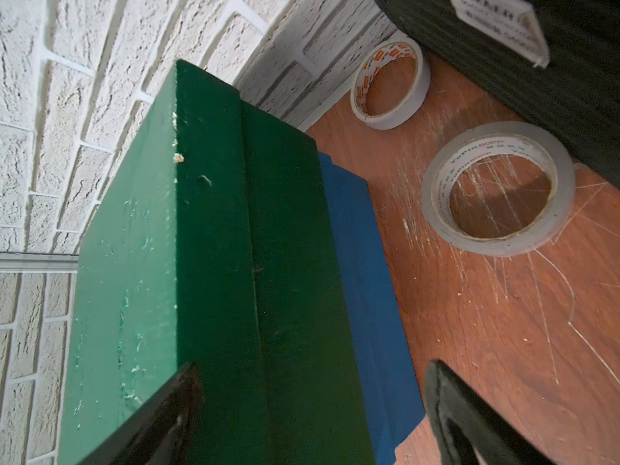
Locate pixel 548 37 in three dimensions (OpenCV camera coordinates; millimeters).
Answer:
(100, -76, 106)

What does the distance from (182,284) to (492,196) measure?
0.826 ft

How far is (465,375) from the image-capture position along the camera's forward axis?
0.235 meters

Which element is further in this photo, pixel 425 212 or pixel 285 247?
pixel 425 212

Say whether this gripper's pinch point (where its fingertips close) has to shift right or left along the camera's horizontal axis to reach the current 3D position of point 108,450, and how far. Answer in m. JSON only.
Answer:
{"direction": "left", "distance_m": 0.049}

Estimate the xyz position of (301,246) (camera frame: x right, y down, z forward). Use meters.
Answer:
(-0.006, 0.008, 0.175)

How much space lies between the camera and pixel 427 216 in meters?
0.227

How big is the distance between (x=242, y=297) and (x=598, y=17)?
6.65 inches

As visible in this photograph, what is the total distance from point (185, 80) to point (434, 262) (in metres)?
0.252

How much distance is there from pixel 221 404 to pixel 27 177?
574 mm

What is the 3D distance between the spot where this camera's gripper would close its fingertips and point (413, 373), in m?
0.211

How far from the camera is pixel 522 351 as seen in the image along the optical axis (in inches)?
8.19

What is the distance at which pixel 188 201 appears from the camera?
0.132 m

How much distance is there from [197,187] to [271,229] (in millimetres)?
48

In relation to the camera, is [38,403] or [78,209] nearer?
[78,209]

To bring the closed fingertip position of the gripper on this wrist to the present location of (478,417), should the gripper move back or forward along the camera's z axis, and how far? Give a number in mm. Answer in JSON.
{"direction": "back", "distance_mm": 23}

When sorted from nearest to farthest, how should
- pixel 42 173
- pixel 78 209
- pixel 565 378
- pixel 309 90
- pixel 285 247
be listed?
pixel 285 247 → pixel 565 378 → pixel 309 90 → pixel 42 173 → pixel 78 209

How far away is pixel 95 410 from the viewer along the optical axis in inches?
7.41

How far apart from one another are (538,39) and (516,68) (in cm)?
4.3

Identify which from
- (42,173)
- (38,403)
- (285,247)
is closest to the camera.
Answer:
(285,247)

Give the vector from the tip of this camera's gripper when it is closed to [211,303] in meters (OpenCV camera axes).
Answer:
(-0.050, -0.018, 0.030)

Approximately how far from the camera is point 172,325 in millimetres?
115

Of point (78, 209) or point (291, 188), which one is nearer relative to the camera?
point (291, 188)

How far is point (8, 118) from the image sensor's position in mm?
354

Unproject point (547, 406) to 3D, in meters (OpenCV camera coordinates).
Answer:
(0.182, 0.123, 0.195)

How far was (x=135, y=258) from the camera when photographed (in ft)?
0.541

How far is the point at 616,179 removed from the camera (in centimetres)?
15.7
